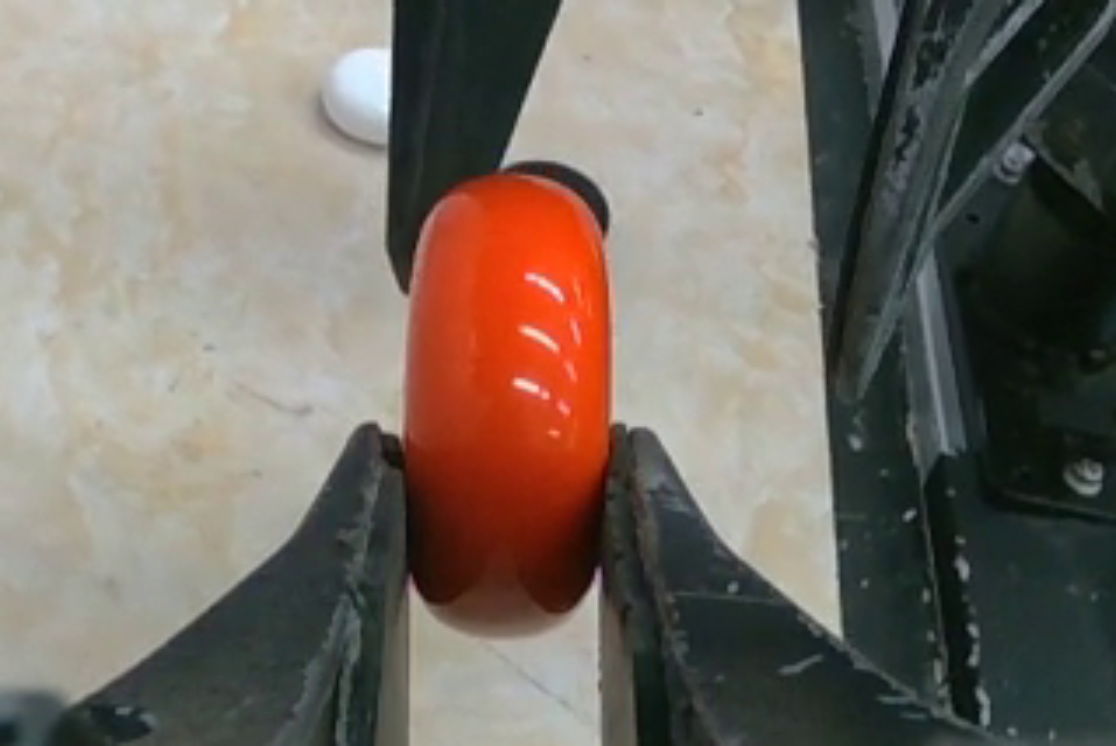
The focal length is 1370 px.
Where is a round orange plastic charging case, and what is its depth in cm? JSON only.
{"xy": [509, 341], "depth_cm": 12.8}
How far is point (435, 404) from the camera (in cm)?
12.8
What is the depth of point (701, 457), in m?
0.46
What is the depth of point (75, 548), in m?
0.39
